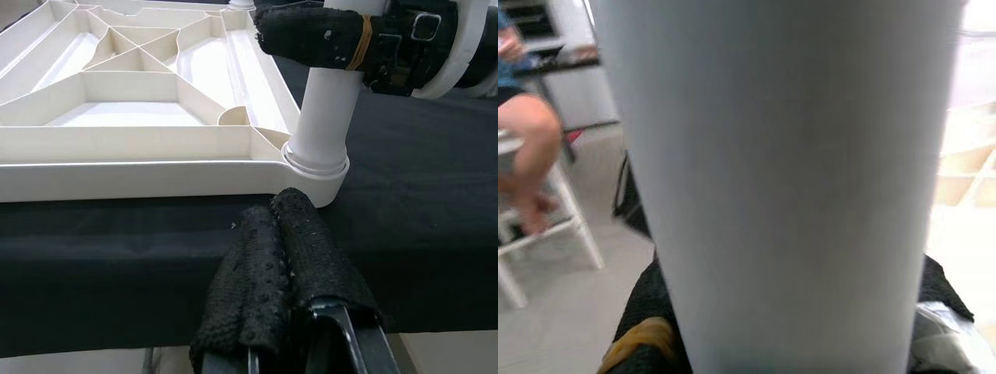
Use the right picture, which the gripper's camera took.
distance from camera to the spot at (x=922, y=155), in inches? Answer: 1.9in.
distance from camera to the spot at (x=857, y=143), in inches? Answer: 1.8in.
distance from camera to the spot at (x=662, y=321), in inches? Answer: 2.5in.
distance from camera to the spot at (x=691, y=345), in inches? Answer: 2.4in.
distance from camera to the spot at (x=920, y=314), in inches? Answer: 2.5in.
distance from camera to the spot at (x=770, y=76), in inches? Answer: 1.7in.
